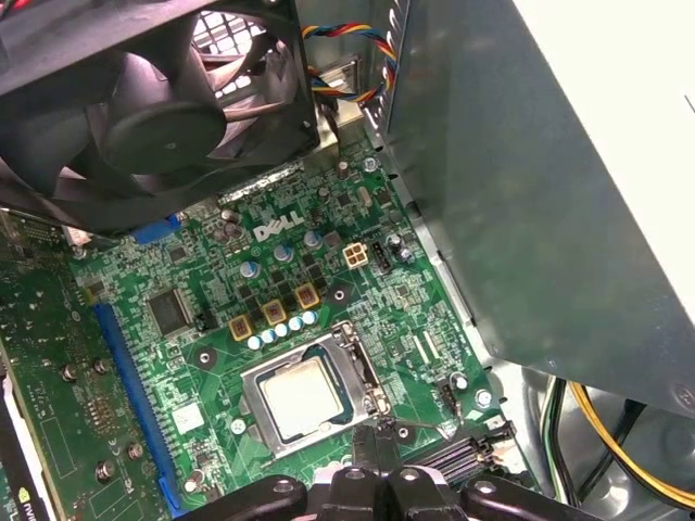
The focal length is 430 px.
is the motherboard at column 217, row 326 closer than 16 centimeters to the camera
Nope
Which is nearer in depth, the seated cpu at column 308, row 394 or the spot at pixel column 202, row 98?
The spot at pixel column 202, row 98
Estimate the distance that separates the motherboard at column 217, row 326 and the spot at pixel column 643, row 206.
18.9 centimeters
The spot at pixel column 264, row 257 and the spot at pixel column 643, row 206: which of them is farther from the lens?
The spot at pixel column 264, row 257
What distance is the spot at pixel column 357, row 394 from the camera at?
21.2 centimeters
